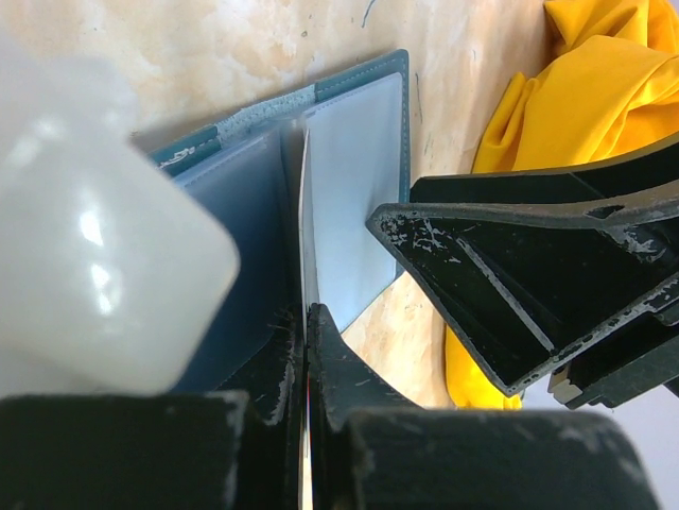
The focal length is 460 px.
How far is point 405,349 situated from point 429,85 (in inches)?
5.67

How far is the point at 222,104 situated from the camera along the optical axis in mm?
120

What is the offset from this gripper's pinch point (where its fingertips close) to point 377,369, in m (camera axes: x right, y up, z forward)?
(0.030, -0.041, 0.097)

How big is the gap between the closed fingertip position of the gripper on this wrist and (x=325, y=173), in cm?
4.7

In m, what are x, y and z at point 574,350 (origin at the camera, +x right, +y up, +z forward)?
(0.072, -0.029, 0.146)

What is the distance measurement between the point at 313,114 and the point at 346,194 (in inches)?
1.38

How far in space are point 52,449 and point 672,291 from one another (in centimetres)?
14.5

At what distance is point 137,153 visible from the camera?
98 mm

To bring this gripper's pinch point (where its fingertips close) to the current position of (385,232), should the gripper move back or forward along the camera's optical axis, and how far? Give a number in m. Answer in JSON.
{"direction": "forward", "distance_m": 0.031}

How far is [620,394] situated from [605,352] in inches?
0.53

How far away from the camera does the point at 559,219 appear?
14.1cm

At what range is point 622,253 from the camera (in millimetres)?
139

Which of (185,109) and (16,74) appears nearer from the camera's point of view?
(16,74)

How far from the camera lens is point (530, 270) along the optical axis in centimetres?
15.6

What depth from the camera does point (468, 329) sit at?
0.550ft

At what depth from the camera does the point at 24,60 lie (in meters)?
0.08

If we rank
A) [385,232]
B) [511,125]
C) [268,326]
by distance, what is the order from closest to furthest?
[268,326]
[385,232]
[511,125]

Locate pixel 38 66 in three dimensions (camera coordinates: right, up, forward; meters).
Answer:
(-0.056, 0.035, 0.081)

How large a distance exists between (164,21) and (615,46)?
0.889 ft

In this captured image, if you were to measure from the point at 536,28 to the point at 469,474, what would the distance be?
370 millimetres

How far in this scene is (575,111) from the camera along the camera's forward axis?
0.26 m

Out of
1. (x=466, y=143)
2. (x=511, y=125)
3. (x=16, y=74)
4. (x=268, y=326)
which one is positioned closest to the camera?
(x=16, y=74)

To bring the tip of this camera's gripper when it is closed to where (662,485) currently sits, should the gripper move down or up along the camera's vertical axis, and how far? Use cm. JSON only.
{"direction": "down", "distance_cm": 27.9}

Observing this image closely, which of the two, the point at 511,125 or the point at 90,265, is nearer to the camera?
the point at 90,265

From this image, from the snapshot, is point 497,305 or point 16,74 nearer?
point 16,74

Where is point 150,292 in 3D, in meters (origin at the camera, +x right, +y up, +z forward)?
(-0.044, -0.009, 0.103)

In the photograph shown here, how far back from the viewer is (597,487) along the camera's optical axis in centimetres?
3.2
